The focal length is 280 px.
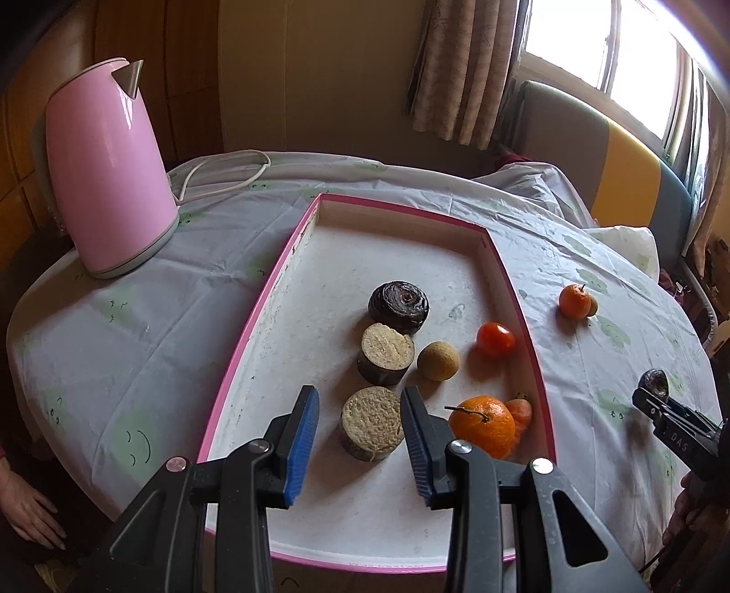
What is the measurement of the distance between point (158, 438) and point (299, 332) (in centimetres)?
12.2

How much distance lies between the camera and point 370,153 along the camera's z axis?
1.141 m

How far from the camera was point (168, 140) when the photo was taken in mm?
865

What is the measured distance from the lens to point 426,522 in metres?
0.117

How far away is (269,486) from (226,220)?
30.4cm

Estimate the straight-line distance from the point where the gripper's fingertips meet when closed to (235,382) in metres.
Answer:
0.068

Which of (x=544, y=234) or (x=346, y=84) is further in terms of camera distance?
(x=346, y=84)

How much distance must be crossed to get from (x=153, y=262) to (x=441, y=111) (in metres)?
1.016

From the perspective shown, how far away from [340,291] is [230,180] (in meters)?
0.297

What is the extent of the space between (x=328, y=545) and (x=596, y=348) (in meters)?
0.303

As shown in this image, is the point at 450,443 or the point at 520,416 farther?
the point at 520,416

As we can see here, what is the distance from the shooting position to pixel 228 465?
6.2 centimetres

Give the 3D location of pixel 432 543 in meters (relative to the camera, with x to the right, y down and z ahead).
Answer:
(0.039, 0.119, 0.110)

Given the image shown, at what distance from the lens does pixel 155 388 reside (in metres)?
0.151

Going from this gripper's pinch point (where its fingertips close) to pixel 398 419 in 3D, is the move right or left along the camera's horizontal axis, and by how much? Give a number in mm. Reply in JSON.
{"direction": "right", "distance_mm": 19}

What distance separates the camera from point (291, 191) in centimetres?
33.2

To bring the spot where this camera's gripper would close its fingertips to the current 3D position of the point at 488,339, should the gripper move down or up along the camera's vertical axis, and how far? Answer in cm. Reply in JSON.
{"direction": "up", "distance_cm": 2.0}

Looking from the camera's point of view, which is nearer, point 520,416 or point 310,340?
point 520,416

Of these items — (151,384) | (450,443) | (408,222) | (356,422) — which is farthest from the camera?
(408,222)

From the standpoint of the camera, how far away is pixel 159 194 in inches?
9.00

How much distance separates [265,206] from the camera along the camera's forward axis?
0.306 m

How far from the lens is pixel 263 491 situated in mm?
60

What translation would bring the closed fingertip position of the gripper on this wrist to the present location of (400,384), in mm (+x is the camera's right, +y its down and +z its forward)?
(27, 7, 42)

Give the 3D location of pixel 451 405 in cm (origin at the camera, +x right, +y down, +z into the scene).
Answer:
(5.9, 5.5, 16.6)

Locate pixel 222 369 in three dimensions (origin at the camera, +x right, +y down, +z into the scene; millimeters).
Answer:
(-90, 34, 168)

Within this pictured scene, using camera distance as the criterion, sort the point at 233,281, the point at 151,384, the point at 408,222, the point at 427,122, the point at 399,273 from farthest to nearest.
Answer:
the point at 427,122, the point at 408,222, the point at 399,273, the point at 233,281, the point at 151,384

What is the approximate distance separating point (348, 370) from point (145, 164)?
11.30 inches
